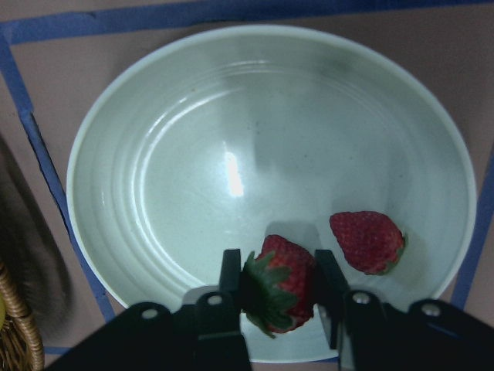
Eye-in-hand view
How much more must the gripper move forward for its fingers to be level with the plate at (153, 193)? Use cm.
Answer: approximately 3.9 centimeters
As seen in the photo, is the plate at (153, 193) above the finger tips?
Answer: yes
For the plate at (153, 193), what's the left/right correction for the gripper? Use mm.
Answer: left: 66 millimeters
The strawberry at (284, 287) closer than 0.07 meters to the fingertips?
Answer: yes
